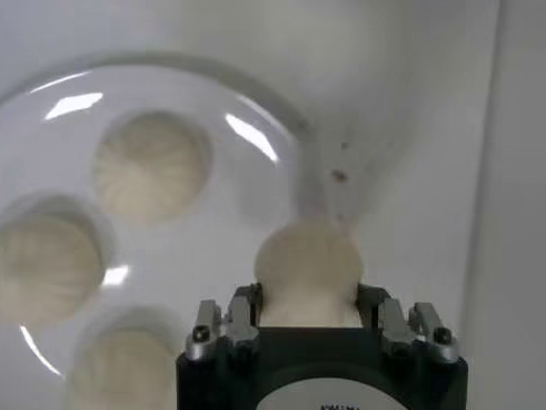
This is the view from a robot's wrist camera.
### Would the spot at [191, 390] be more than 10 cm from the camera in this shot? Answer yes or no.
Yes

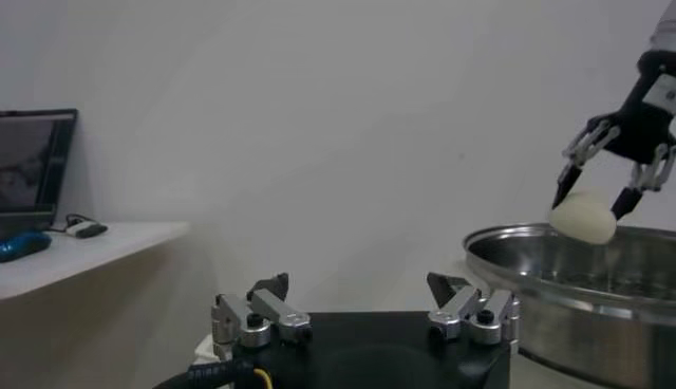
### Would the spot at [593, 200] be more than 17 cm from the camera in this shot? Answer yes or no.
Yes

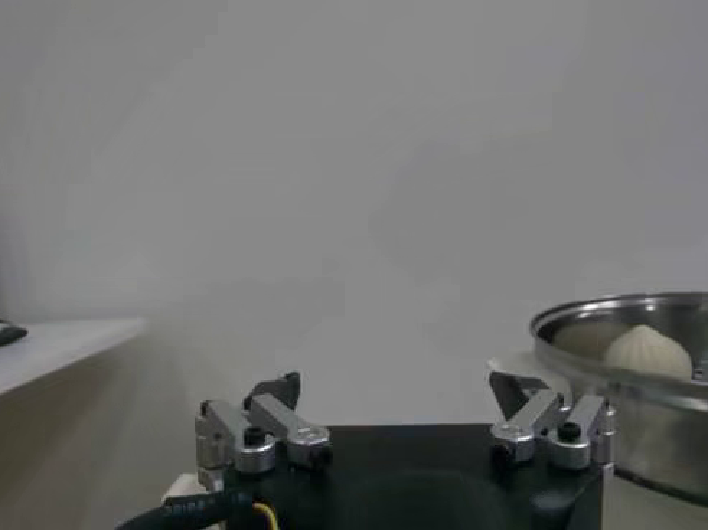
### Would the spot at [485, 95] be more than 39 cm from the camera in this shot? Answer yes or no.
Yes

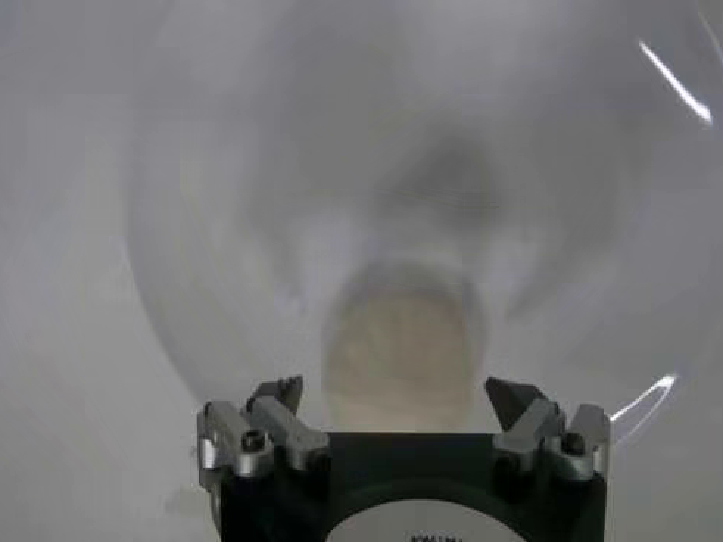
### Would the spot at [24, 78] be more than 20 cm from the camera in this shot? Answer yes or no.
Yes

